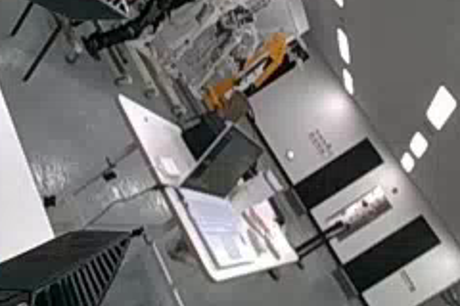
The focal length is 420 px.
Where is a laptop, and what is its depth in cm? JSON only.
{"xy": [223, 165], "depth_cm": 126.6}
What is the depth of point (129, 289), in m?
1.931
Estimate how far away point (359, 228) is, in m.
8.288
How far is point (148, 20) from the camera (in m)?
3.322
